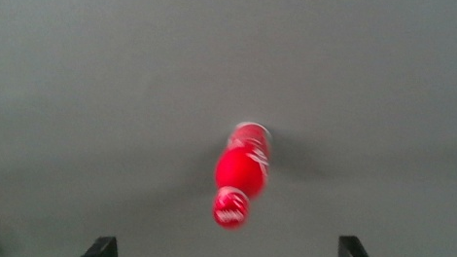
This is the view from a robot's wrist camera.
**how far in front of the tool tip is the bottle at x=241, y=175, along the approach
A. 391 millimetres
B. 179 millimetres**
B

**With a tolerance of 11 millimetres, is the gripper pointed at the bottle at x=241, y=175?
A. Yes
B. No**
B

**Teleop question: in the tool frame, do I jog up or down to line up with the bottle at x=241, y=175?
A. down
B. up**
A

